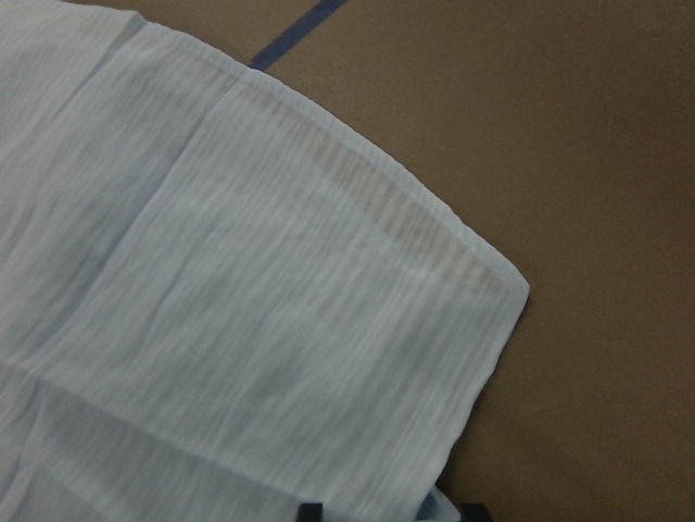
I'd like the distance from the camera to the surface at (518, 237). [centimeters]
18.3 cm or so.
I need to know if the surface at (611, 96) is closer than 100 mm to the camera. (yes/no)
No.
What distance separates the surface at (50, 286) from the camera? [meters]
0.199 m from the camera.
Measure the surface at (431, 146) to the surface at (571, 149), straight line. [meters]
Approximately 0.052 m.
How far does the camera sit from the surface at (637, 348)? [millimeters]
Around 164 mm.
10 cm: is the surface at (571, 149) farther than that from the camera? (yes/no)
Yes.
